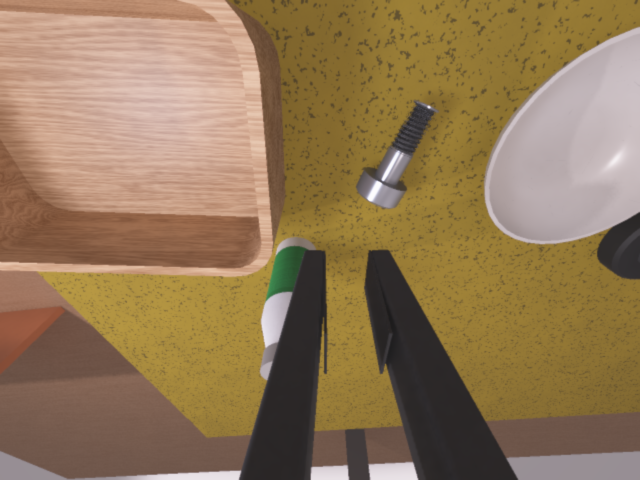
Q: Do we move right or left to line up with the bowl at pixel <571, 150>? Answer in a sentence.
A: Compared with the jaws, the bowl is off to the right.
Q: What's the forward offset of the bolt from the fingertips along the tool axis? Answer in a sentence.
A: The approach-axis offset between the TCP and the bolt is 10 cm.
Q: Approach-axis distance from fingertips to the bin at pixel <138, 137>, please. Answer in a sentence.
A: In the pointing direction, the distance still to close between the jaws and the bin is 13 cm.
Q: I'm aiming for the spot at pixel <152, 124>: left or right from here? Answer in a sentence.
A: In the photo, the spot at pixel <152, 124> is found to the left of the gripper.
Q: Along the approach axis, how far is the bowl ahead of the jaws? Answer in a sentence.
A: The fingertips would draw even with the bowl after a forward move of 13 cm.
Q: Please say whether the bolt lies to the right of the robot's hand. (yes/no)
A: Yes
